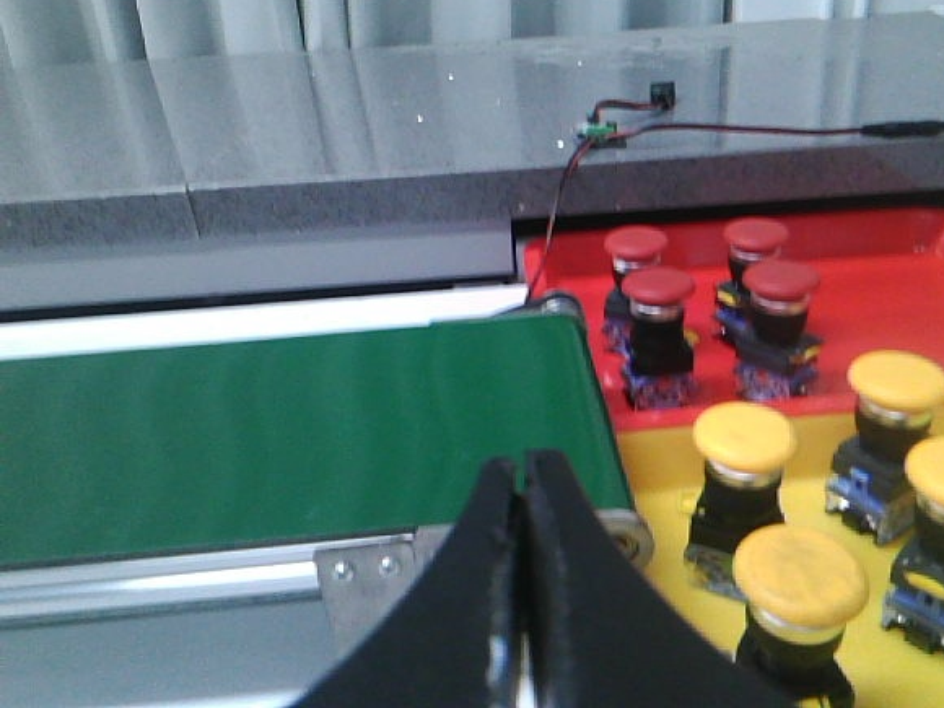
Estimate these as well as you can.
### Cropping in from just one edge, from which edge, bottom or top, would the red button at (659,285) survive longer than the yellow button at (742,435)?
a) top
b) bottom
b) bottom

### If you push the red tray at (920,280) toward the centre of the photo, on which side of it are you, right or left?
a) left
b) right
b) right

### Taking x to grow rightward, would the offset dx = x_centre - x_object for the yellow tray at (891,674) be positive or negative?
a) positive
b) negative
b) negative

